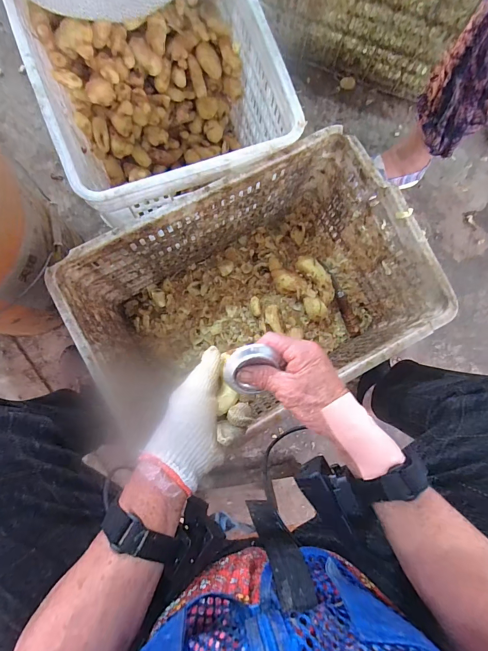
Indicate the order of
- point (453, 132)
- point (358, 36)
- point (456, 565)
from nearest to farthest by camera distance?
point (456, 565) → point (453, 132) → point (358, 36)

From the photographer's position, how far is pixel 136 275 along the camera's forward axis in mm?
623

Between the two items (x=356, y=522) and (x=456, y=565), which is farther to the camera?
(x=356, y=522)

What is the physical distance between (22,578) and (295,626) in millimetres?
219

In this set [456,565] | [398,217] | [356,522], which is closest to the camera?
[456,565]

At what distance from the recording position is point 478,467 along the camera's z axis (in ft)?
0.971

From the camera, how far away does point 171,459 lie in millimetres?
298

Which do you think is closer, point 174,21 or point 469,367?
point 174,21

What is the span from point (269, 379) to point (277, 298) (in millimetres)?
394

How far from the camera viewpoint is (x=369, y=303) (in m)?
0.717

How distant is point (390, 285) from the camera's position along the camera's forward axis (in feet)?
1.970

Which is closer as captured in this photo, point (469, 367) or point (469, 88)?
point (469, 88)

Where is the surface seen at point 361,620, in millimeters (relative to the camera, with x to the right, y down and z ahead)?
(79, 198, 218)

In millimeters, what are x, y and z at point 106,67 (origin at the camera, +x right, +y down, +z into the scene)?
(-247, -462, 580)

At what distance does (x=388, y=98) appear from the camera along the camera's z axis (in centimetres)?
84.3

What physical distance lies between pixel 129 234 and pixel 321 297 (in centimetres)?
39.4

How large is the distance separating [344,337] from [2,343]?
753 millimetres

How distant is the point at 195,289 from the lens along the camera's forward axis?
0.701m

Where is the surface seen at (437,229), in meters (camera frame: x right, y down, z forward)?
(0.479, -0.237, 0.802)

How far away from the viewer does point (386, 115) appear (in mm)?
832

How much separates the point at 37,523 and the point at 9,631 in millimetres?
74

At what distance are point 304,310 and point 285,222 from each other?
0.215 m

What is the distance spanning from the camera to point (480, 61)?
47.3 cm
